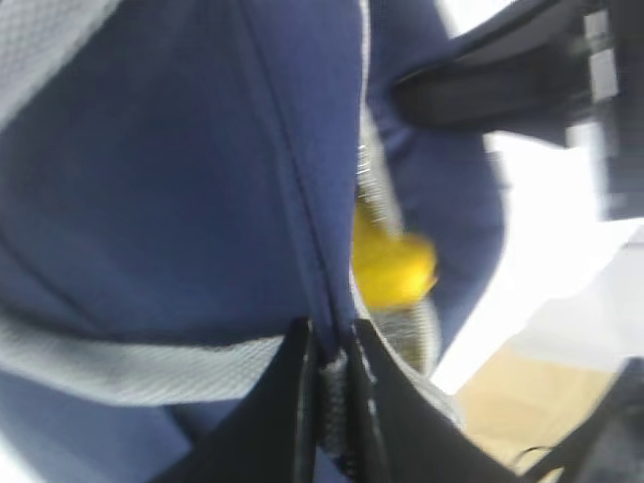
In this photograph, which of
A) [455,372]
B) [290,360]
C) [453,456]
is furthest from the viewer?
[455,372]

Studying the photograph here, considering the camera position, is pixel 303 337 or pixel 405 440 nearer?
pixel 405 440

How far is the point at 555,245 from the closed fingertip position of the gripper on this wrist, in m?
0.472

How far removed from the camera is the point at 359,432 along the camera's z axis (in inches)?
3.72

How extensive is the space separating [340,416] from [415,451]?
1.51 inches

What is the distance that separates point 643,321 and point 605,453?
44.8 cm

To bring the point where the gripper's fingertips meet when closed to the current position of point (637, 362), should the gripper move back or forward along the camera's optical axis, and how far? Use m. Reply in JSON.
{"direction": "forward", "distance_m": 0.510}

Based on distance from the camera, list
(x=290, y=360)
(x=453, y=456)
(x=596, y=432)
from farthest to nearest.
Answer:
(x=596, y=432) > (x=290, y=360) > (x=453, y=456)

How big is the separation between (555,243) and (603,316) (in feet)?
1.934

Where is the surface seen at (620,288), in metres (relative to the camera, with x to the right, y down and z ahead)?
(0.547, 0.116, 0.917)

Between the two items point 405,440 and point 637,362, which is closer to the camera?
point 405,440

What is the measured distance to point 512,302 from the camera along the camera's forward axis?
0.475 metres

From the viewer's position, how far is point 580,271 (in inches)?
21.56

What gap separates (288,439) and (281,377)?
0.061 ft

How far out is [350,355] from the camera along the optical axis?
10.2 cm

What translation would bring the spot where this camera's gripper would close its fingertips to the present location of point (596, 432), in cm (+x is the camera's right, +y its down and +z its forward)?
(31.9, 20.8, 46.7)

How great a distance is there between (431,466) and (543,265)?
49.4 centimetres

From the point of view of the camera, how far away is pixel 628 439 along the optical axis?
0.598m

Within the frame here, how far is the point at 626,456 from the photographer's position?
59.4 centimetres

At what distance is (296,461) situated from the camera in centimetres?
6.6

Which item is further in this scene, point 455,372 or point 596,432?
point 596,432

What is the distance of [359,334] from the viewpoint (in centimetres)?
10.5

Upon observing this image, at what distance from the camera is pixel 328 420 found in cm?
10.3

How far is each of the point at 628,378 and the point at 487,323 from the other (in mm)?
299

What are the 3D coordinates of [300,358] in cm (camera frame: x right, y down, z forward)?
(-0.4, 2.6, 9.5)

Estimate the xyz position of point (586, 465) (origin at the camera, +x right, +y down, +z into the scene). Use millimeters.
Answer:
(301, 274, 570)
